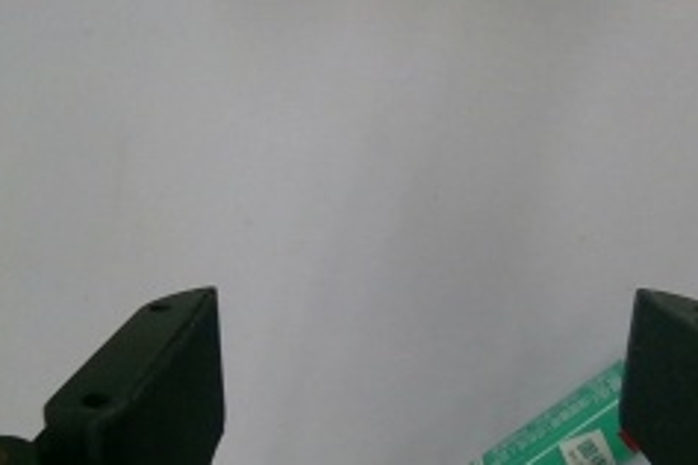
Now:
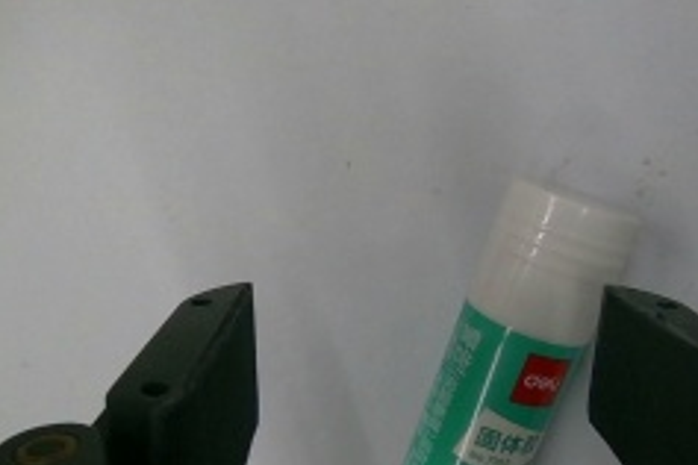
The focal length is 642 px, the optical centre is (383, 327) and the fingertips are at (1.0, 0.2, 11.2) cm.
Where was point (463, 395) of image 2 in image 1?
[583, 412]
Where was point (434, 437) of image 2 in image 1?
[549, 429]
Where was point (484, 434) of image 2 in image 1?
[587, 444]
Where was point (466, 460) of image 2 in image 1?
[564, 453]
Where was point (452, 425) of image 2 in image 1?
[566, 427]
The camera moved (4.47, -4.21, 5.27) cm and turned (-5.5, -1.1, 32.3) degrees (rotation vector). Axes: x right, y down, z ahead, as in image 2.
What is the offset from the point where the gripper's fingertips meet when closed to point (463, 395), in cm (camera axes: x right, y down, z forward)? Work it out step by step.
Same point in image 1: (583, 412)
Lens distortion: small
Without the rotation = (583, 412) rotated by (5.5, 1.1, -32.3) degrees = (594, 230)
Shift in y = 230 - 395 = -165 px
Pixels from centre = 230 - 327 = -97 px
Depth = (focal length * move down - pixels from centre * move ahead) / shift = (642 * (-4.21) - (-97) * 5.27) / (-165) = (-2702.82 - (-511.19)) / (-165) = -2191.63 / (-165) = 13.3 cm
Right of the camera = (x - centre x) * depth / focal length = (463 - 383) * 13.3 / 642 = 1.7 cm
Down from the camera = (y - centre y) * depth / focal length = (395 - 327) * 13.3 / 642 = 1.4 cm
Offset = (right, down, depth) - fingertips = (1.7, 1.4, 13.3) - (1.0, 0.2, 11.2) = (0.7, 1.2, 2.1) cm
Between the fingers? no
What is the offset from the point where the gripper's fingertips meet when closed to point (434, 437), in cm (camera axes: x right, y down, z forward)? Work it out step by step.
Same point in image 1: (549, 429)
Lens distortion: small
Without the rotation = (549, 429) rotated by (5.5, 1.1, -32.3) degrees = (573, 262)
Shift in y = 262 - 437 = -175 px
Pixels from centre = 262 - 327 = -65 px
Depth = (focal length * move down - pixels from centre * move ahead) / shift = (642 * (-4.21) - (-65) * 5.27) / (-175) = (-2702.82 - (-342.55)) / (-175) = -2360.27 / (-175) = 13.5 cm
Right of the camera = (x - centre x) * depth / focal length = (434 - 383) * 13.5 / 642 = 1.1 cm
Down from the camera = (y - centre y) * depth / focal length = (437 - 327) * 13.5 / 642 = 2.3 cm
Offset = (right, down, depth) - fingertips = (1.1, 2.3, 13.5) - (1.0, 0.2, 11.2) = (0.1, 2.1, 2.3) cm
Between the fingers? no
